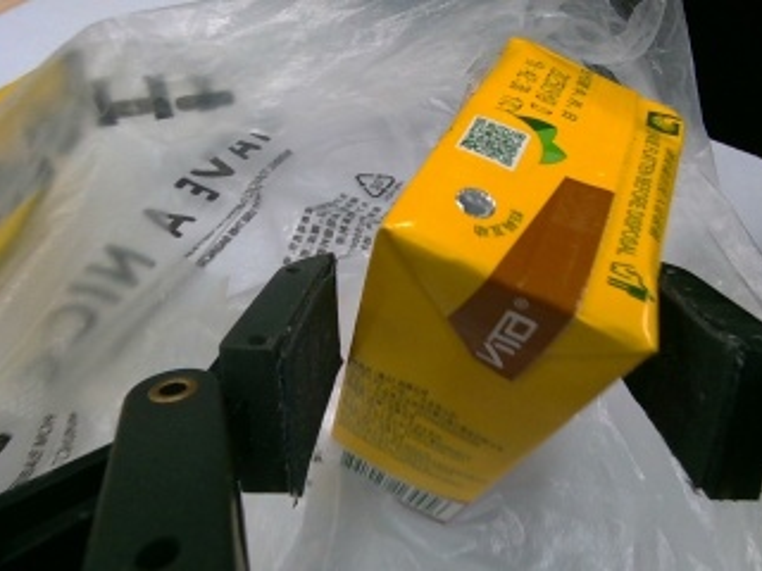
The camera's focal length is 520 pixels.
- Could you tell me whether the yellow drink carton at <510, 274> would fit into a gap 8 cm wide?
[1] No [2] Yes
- [2] Yes
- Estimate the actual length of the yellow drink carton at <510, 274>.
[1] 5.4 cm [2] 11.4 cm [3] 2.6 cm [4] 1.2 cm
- [2] 11.4 cm
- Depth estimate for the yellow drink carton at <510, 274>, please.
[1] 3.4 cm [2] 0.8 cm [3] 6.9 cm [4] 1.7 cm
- [3] 6.9 cm
